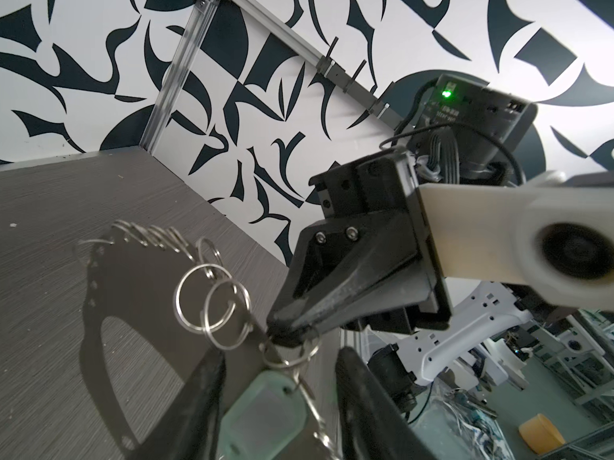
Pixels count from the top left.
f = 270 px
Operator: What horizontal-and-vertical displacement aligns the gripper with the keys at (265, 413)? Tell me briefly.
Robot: Move 4 millimeters to the left and 17 millimeters down to align with the keys at (265, 413).
